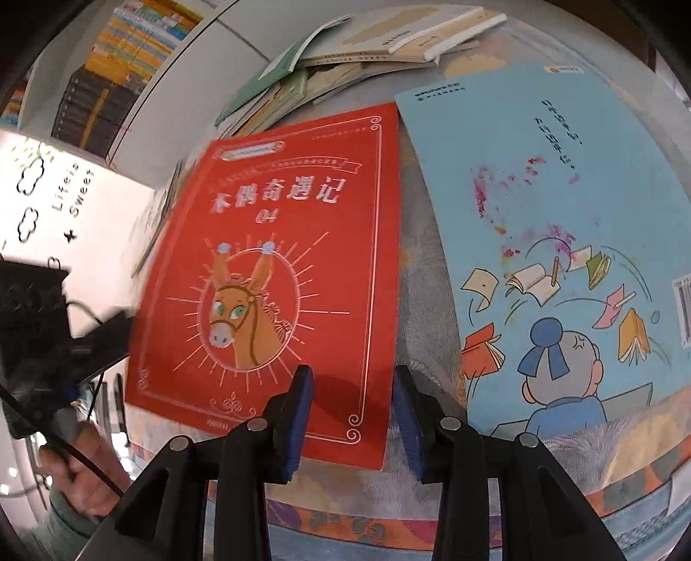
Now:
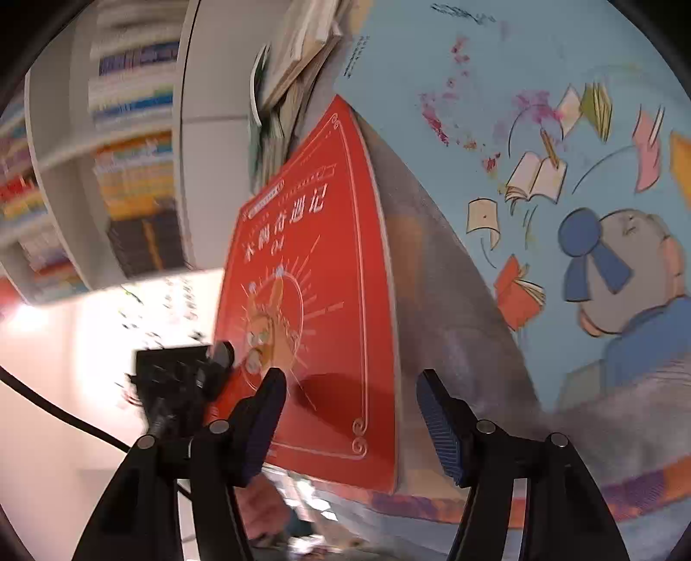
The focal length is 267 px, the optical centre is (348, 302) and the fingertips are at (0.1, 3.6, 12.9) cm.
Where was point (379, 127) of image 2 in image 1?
[423, 158]
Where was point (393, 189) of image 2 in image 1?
[405, 214]
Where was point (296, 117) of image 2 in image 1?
[330, 89]
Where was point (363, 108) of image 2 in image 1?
[416, 134]
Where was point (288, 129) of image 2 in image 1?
[313, 94]
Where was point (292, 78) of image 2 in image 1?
[361, 59]
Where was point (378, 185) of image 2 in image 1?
[401, 210]
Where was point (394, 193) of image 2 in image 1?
[407, 219]
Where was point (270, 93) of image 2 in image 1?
[325, 54]
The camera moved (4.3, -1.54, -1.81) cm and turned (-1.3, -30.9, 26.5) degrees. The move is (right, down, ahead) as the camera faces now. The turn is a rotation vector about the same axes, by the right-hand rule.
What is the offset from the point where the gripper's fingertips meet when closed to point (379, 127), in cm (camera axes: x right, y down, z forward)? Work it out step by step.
Match in image 1: (423, 158)
Lens distortion: significant, but it mostly cancels in the depth
With the camera's turn undone = (423, 158) rotated by (1.3, 30.9, -26.5) degrees = (511, 46)
Disparity in x = 511 − 379 = 132 px
Pixels from centre = 511 − 348 = 163 px
Depth = (focal length × move right − pixels from centre × move ahead) ÷ disparity = (267 × 4.3 − 163 × (-1.81)) ÷ 132 = (1148.1 − (-295.03)) ÷ 132 = 1443.13 ÷ 132 = 10.9 cm
Right of the camera ≈ 1.5 cm
Down from the camera ≈ -8.6 cm
Offset = (right, down, depth) − fingertips = (1.5, -8.6, 10.9) − (0.1, 3.6, 12.9) = (1.4, -12.2, -2.0) cm
Between the fingers? no
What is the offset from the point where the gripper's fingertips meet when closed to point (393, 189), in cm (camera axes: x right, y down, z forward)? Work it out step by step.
Match in image 1: (405, 214)
Lens distortion: small
With the camera's turn undone = (405, 214) rotated by (1.3, 30.9, -26.5) degrees = (521, 124)
Disparity in x = 521 − 393 = 128 px
Pixels from centre = 521 − 348 = 173 px
Depth = (focal length × move right − pixels from centre × move ahead) ÷ disparity = (267 × 4.3 − 173 × (-1.81)) ÷ 128 = (1148.1 − (-313.13)) ÷ 128 = 1461.23 ÷ 128 = 11.4 cm
Right of the camera ≈ 2.1 cm
Down from the camera ≈ -5.2 cm
Offset = (right, down, depth) − fingertips = (2.1, -5.2, 11.4) − (0.1, 3.6, 12.9) = (2.0, -8.8, -1.5) cm
Between the fingers? no
